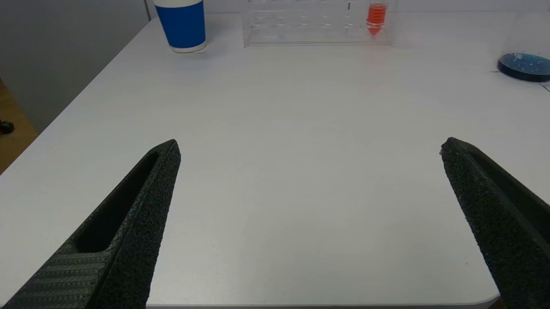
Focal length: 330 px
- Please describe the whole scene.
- A mostly bare white table fills the view, with two dark, rough-textured gripper fingers at the left and right edges. Along the far side are a blue and white cup, a clear rack with an orange-red tube, and a clear object with a dark blue base. A grey surface and a bit of brown floor show at the left.
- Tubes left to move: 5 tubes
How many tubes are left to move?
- There are 5 tubes left to move.
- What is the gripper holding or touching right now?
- Nothing, it is open and empty.
- how far between the red tube at (375, 13) and the spot at (410, 154)
[centimeters]
- My estimate is 28.4 centimetres.
- Report the depth value at the spot at (346, 97). [centimeters]
- I'd estimate 40.7 centimetres.
- please estimate depth for the spot at (264, 23)
[centimeters]
- Roughly 54.3 centimetres.
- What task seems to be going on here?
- The robot may be about to handle a tube in the clear rack, but no action is clearly under way yet.
- Can you tell how much farther the camera is from the red tube at (375, 13) than from the spot at (429, 248), in centimeters?
- It's 26.1 centimetres deeper.
